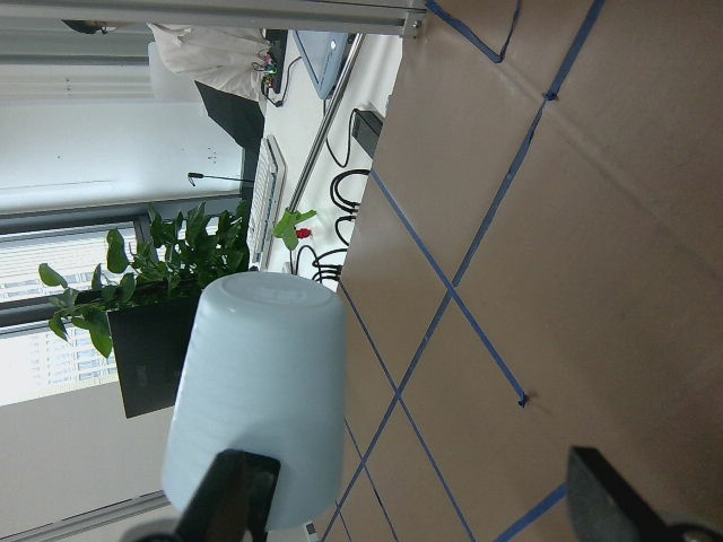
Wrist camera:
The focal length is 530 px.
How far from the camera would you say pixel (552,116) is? 17.8 in
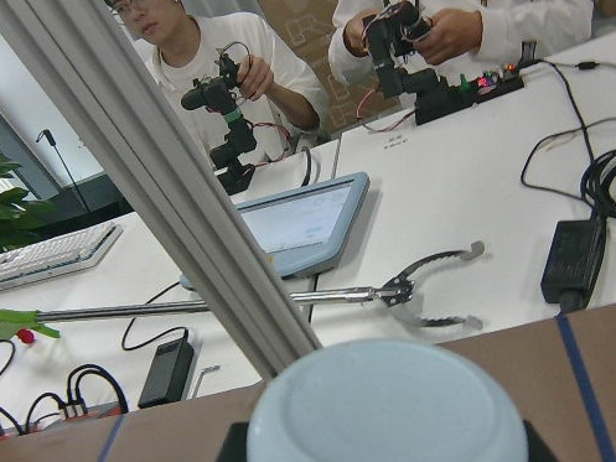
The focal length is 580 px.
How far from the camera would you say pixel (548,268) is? 24.0 in
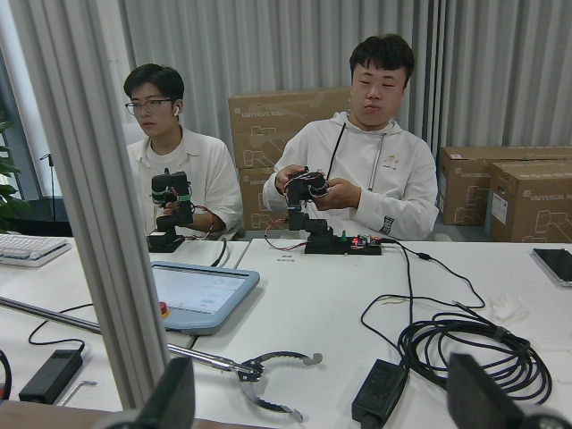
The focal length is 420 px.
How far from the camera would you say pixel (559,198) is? 92.3 in
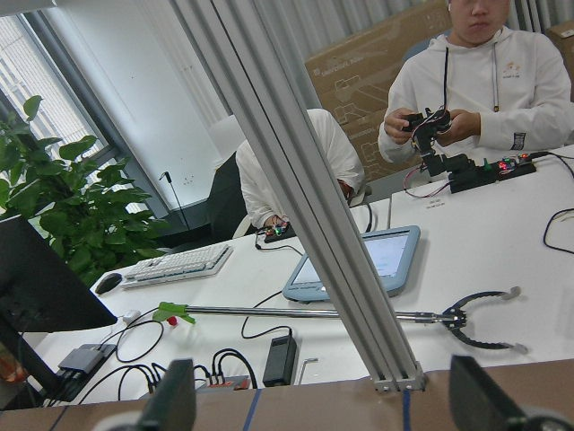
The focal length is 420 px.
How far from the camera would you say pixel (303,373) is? 30.4 in
